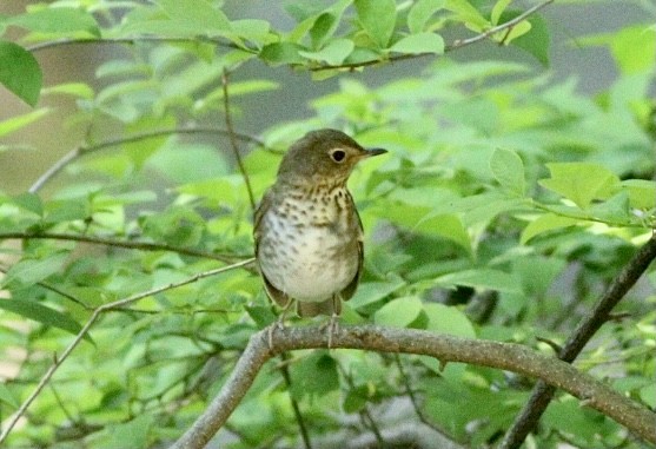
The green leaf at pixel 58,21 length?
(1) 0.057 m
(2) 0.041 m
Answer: 2
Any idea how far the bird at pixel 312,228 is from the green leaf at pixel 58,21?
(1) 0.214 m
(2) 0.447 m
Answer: 1
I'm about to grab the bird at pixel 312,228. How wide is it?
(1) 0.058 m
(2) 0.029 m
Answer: 1
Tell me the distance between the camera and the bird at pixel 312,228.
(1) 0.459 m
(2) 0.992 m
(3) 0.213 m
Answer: 2
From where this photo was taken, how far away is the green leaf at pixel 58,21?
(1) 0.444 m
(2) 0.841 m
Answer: 2
